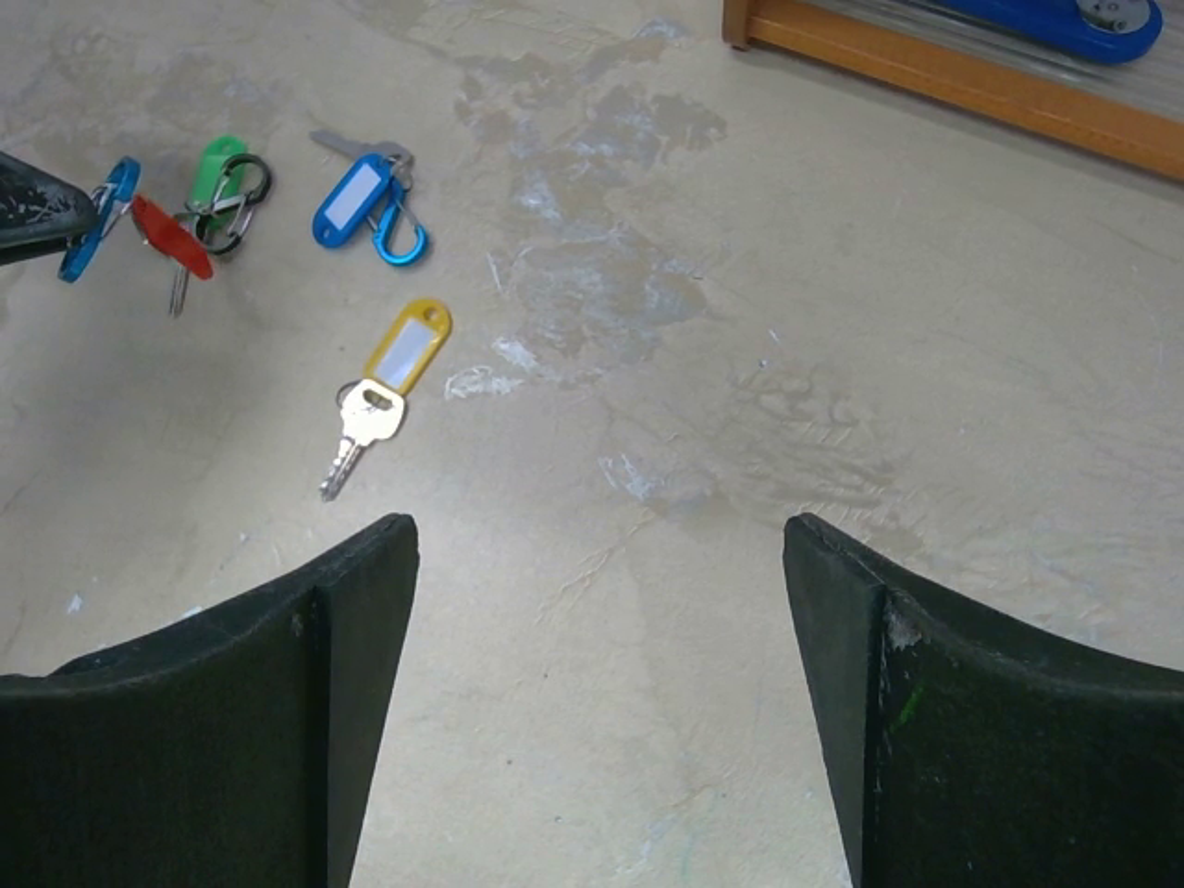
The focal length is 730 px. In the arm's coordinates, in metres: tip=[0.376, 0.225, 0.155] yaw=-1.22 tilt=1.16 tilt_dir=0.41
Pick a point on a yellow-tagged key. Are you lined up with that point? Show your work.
Yellow-tagged key: at (372, 407)
Where the gripper would land, going straight down: (644, 586)
Offset right in the image ≈ -0.114 m
Offset up in the image ≈ 0.075 m
Image right, in the arm's axes = (cos(yaw), sin(yaw)) = (cos(-1.22), sin(-1.22)) = (0.344, -0.939)
Image up, in the arm's axes = (-sin(yaw), cos(yaw)) = (0.939, 0.344)
Move = offset right · image right + offset up · image up = -0.114 · (0.344, -0.939) + 0.075 · (0.939, 0.344) = (0.031, 0.133) m
Target = tip + move = (0.376, 0.225) + (0.031, 0.133) = (0.407, 0.358) m
Distance to move = √(0.031² + 0.133²) = 0.137 m
Lined up (within 0.02 m)? 0.137 ≥ 0.02, so no
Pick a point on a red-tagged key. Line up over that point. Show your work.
Red-tagged key: at (158, 226)
Where the gripper would land, going straight down: (644, 586)
Offset right in the image ≈ -0.194 m
Offset up in the image ≈ 0.142 m
Image right, in the arm's axes = (cos(yaw), sin(yaw)) = (cos(-1.22), sin(-1.22)) = (0.344, -0.939)
Image up, in the arm's axes = (-sin(yaw), cos(yaw)) = (0.939, 0.344)
Move = offset right · image right + offset up · image up = -0.194 · (0.344, -0.939) + 0.142 · (0.939, 0.344) = (0.067, 0.231) m
Target = tip + move = (0.376, 0.225) + (0.067, 0.231) = (0.443, 0.456) m
Distance to move = √(0.067² + 0.231²) = 0.241 m
Already lined up (within 0.02 m)? 0.241 ≥ 0.02, so no
